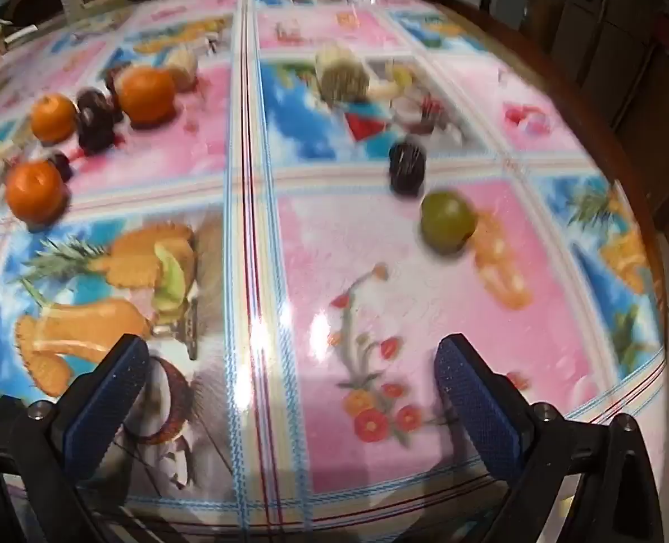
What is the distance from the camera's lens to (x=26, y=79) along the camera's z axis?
8.91 inches

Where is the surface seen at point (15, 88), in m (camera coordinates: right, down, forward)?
(-0.353, -0.200, 0.218)

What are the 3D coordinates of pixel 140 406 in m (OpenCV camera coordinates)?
(-0.067, 0.050, 0.102)

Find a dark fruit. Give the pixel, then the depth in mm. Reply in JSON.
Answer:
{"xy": [406, 168], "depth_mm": 153}

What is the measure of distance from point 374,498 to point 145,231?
5.66 inches

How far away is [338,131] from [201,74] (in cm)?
12.3

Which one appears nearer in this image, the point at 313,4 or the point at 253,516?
the point at 253,516

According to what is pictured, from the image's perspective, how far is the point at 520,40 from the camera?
375 mm

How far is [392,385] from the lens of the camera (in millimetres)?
117

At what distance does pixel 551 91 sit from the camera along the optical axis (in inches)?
9.88

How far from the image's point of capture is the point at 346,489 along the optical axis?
9.7 centimetres

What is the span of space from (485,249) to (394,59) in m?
0.183

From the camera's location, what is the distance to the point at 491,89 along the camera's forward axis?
0.226m

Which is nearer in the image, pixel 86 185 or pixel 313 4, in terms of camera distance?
pixel 86 185

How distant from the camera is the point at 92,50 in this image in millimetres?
251

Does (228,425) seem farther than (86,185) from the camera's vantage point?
No

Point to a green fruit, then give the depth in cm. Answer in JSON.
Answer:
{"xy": [447, 220], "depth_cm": 13.7}

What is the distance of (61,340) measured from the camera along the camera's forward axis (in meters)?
0.109

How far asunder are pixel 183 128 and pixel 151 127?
0.024 m
